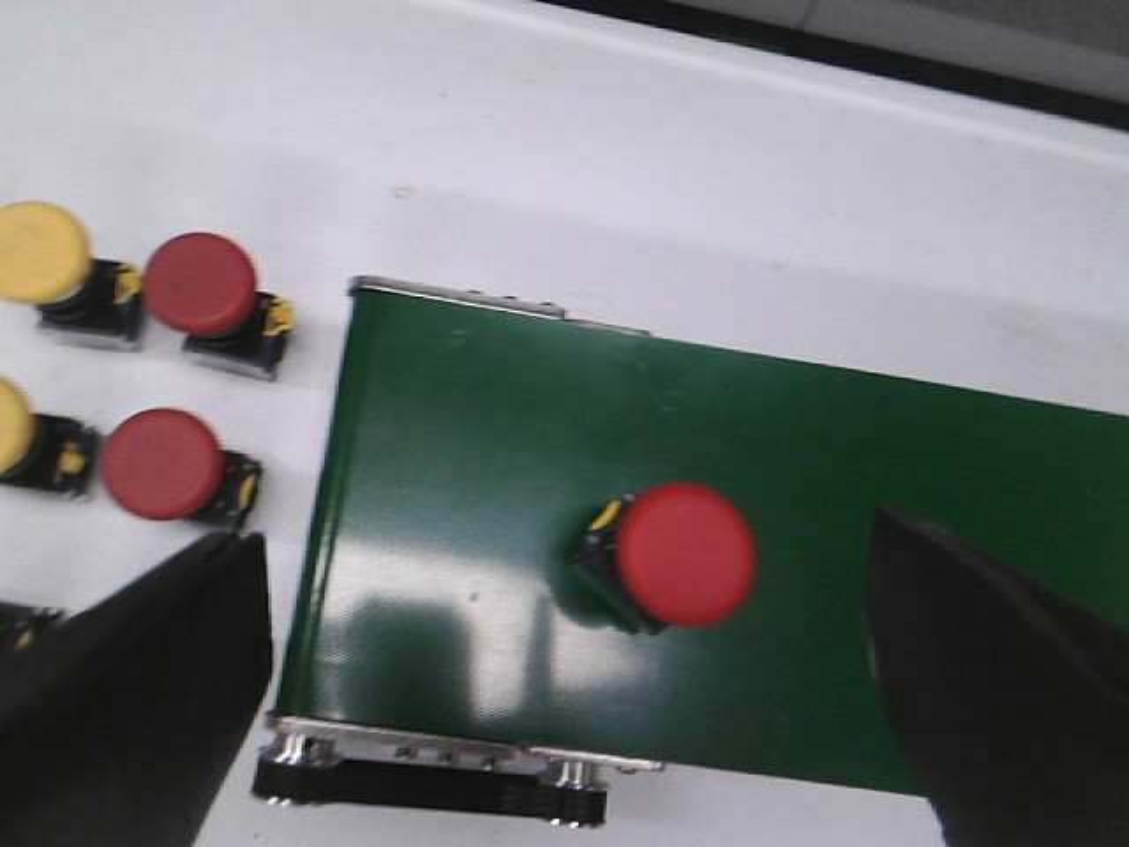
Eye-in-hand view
Prompt: Camera-to-red button @ (688,546) range?
Response: It's about 8.7 in away.

Prompt: Let's figure out how wide the red button @ (688,546) is.
Response: Something like 1.4 in.

Prompt: Find the real distance, not the image one, between the yellow button @ (44,242) and the red button @ (688,546).
Response: approx 9.4 in

